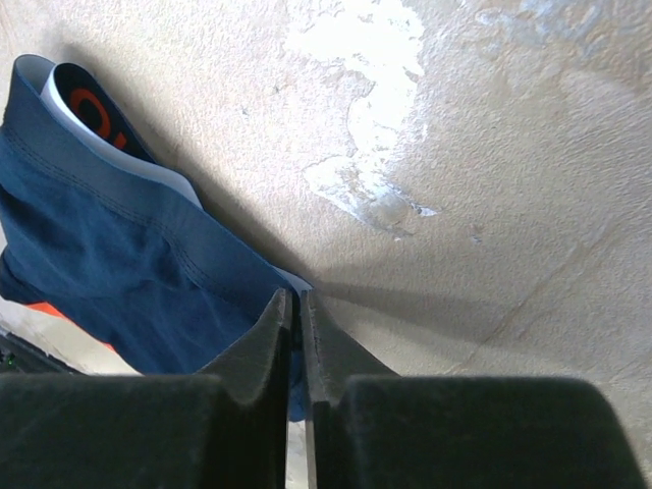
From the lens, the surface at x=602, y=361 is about 11 cm away.
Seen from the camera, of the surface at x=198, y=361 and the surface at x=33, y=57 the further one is the surface at x=198, y=361.
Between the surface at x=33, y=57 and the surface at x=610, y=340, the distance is 19 cm.
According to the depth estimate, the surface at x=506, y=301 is 12 cm from the camera.
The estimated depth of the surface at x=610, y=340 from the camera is 11 cm.
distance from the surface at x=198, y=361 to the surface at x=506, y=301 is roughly 15 cm
